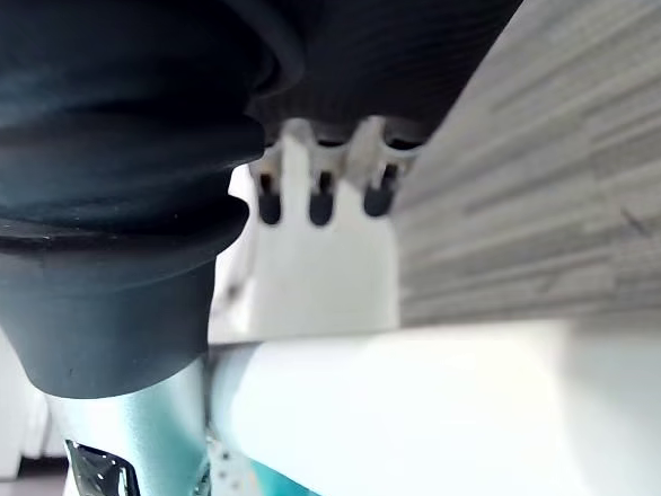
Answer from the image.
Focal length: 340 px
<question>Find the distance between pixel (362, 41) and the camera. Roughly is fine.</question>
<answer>About 7 centimetres</answer>
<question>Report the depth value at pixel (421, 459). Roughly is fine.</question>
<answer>About 6 centimetres</answer>
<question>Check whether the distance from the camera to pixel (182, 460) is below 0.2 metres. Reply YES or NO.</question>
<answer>YES</answer>
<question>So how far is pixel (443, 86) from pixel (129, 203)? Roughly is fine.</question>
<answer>About 7 centimetres</answer>
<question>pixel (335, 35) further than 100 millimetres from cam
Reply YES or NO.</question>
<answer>NO</answer>
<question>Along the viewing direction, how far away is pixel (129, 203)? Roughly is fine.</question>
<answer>About 5 centimetres</answer>
